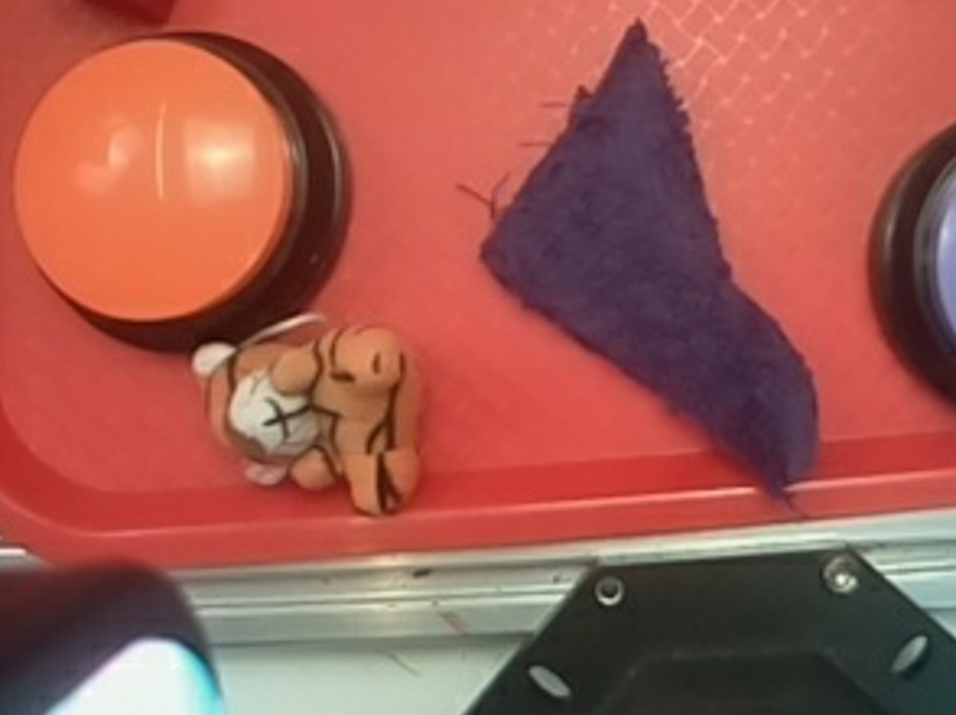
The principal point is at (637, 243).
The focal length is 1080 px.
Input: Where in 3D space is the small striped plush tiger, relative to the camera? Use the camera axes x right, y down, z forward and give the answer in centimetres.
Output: [-8.3, 4.3, 28.3]
